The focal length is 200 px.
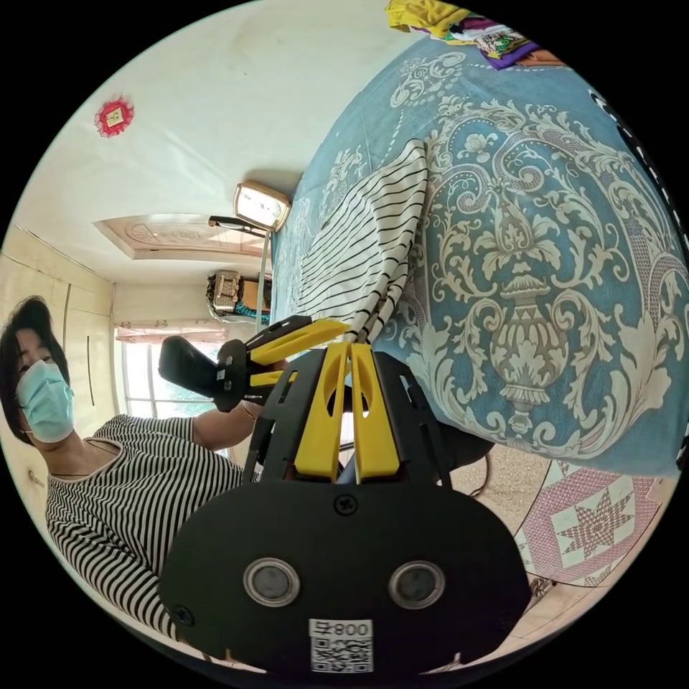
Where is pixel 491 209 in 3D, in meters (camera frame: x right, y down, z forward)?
(0.169, -0.160, 0.158)

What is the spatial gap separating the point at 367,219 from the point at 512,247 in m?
0.295

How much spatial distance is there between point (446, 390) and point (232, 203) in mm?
1781

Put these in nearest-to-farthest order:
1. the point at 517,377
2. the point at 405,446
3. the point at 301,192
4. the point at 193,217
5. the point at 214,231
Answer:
the point at 405,446 → the point at 517,377 → the point at 301,192 → the point at 193,217 → the point at 214,231

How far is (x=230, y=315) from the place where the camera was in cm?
291.2

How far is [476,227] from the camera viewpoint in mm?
181

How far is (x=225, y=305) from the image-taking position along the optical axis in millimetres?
2658

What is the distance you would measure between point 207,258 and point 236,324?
4.841ft

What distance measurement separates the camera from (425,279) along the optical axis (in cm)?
25.6

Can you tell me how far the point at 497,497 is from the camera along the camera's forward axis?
0.555m

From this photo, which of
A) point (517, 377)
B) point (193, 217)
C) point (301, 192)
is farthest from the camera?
point (193, 217)

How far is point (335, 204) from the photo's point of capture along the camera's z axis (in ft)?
1.796

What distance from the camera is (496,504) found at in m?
0.549

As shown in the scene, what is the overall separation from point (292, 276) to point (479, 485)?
1330 millimetres

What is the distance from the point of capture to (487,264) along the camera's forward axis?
0.174 meters

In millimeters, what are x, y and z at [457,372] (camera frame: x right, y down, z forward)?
(130, 24, 207)

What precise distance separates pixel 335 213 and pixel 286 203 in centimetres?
88.9

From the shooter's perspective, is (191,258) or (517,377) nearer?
(517,377)

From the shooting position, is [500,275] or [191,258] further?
[191,258]

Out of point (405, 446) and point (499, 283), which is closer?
point (405, 446)

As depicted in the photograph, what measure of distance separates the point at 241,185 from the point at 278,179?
9.50 inches

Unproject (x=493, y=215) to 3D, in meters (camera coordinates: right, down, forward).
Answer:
(0.169, -0.151, 0.158)

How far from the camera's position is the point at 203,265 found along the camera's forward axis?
2336 millimetres
